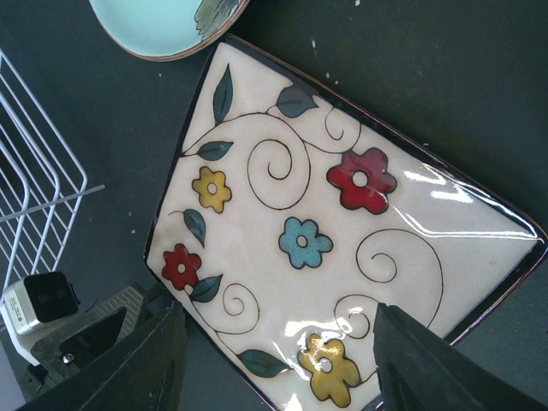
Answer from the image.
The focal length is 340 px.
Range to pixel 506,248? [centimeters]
14.8 cm

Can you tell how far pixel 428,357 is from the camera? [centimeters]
6.2 cm

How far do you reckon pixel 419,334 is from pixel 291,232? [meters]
0.147 m

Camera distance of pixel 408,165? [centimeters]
16.7 cm

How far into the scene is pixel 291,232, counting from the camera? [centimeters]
21.7 cm

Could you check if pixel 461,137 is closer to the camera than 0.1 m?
no

